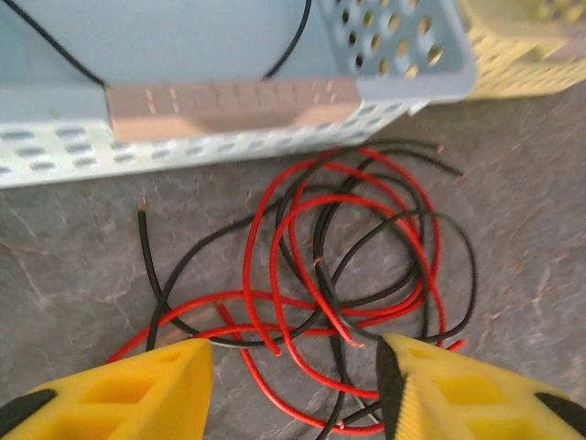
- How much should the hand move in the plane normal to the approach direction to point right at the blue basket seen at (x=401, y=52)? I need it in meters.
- right 0.054 m; up 0.070 m
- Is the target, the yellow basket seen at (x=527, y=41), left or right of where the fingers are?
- right
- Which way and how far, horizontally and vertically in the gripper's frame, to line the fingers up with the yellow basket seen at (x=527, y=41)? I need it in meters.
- right 0.109 m; up 0.075 m
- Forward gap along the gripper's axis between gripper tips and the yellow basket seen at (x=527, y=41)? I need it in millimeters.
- ~119 mm
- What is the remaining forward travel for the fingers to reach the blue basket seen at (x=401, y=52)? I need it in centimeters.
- ~13.2 cm
